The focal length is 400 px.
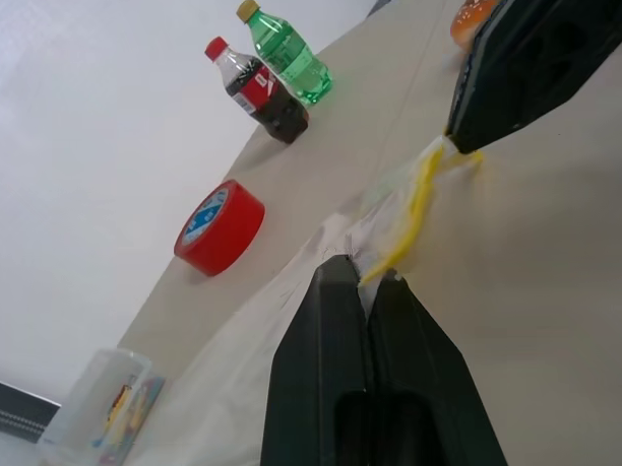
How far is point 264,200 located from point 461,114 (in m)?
0.40

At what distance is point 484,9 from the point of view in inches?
11.96

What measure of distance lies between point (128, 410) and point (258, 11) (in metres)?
0.49

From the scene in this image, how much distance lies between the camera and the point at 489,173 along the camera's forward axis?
236 mm

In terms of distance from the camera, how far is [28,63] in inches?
26.28

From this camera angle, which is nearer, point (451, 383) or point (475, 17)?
point (451, 383)

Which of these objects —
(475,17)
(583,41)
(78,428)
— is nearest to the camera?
(583,41)

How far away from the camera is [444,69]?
36.7 cm

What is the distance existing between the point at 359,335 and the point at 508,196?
182 millimetres

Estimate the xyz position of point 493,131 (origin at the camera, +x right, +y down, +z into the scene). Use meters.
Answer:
(0.054, -0.030, 0.117)

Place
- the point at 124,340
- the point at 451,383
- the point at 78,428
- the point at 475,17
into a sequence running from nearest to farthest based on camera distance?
the point at 451,383 → the point at 475,17 → the point at 78,428 → the point at 124,340

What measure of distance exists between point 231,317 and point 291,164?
222mm

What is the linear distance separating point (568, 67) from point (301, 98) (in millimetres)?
522

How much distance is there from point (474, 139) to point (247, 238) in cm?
35.4

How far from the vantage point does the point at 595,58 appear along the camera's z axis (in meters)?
0.10

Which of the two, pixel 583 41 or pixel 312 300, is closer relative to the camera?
pixel 312 300

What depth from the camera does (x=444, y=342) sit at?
0.221ft

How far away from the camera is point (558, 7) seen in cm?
9.5

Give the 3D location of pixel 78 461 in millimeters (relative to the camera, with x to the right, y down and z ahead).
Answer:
(-219, 216, 370)

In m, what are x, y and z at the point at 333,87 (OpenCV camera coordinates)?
(0.033, -0.210, 0.578)

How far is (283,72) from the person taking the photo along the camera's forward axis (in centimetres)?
55.7

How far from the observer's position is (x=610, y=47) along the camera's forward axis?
0.10 m

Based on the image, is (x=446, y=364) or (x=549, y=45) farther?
(x=549, y=45)
